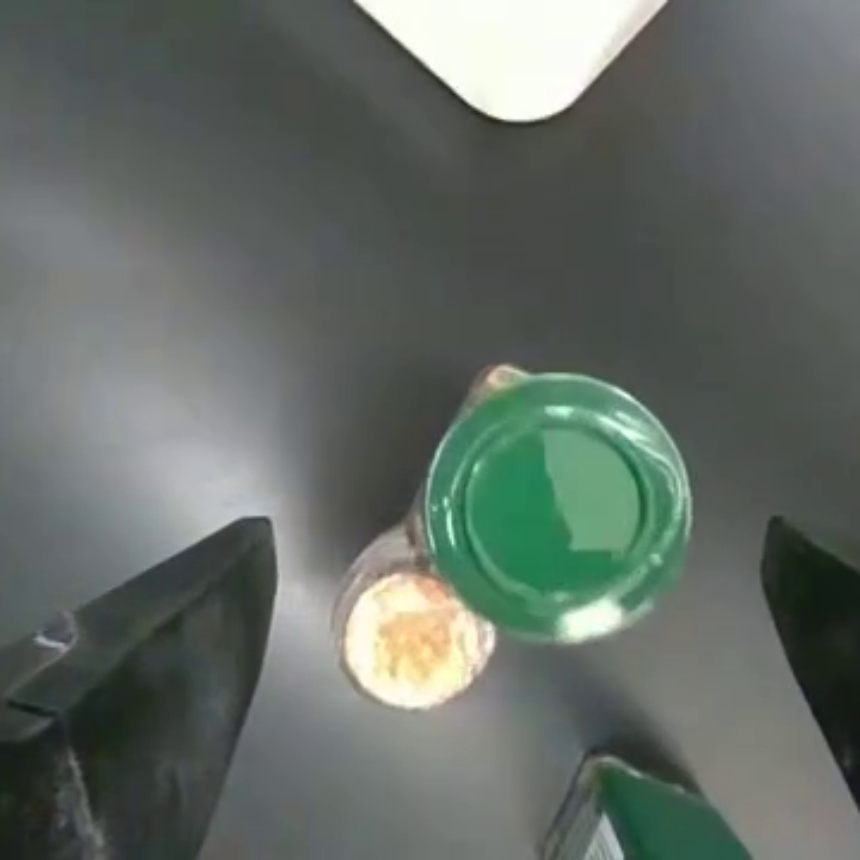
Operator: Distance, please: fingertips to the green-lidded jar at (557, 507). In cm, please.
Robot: 1.9 cm.
